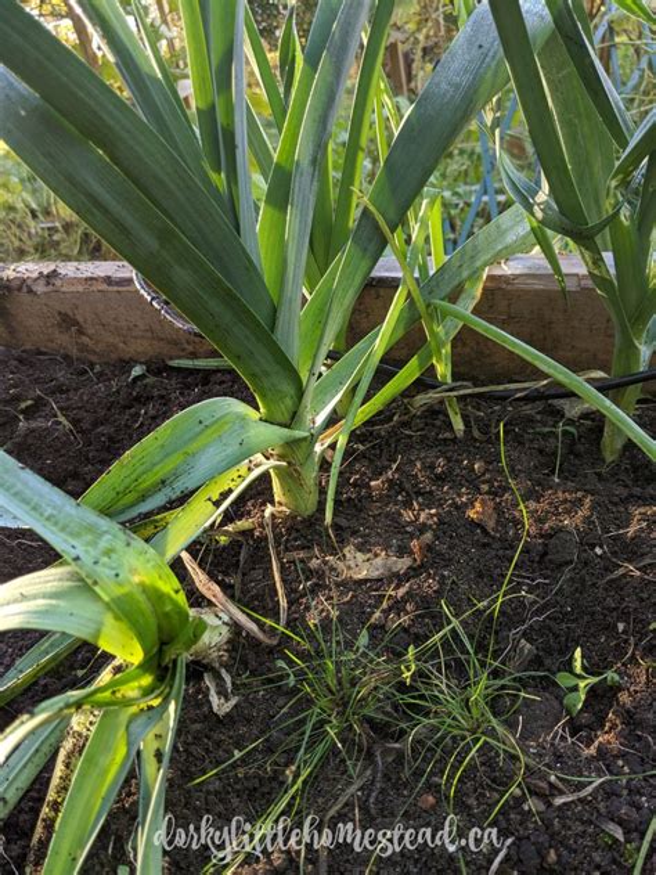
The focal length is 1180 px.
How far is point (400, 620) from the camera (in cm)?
87.1
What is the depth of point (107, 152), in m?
0.743
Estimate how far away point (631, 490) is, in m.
0.961
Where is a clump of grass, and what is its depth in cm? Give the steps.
Pixel: (384, 716)
Opposite edges: (198, 780), (519, 686)
Span in the image = sqrt((519 - 198)**2 + (780 - 686)**2) = 334 px
Real span ~ 23.6 cm
Distance from the camera = focal length * real span / span in the image = 1180 * 23.6 / 334 = 83.4 cm
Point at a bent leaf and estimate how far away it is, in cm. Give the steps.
Pixel: (184, 456)
Opposite edges: (85, 503), (303, 434)
Span in the image = sqrt((303 - 85)**2 + (503 - 434)**2) = 229 px
Real span ~ 15.6 cm
Distance from the camera = focal length * real span / span in the image = 1180 * 15.6 / 229 = 80.4 cm
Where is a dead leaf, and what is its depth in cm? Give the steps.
Pixel: (371, 565)
Opposite edges: (335, 564), (411, 566)
Span in the image = sqrt((411 - 335)**2 + (566 - 564)**2) = 76 px
Real span ~ 5.9 cm
Distance from the camera = focal length * real span / span in the image = 1180 * 5.9 / 76 = 91.6 cm
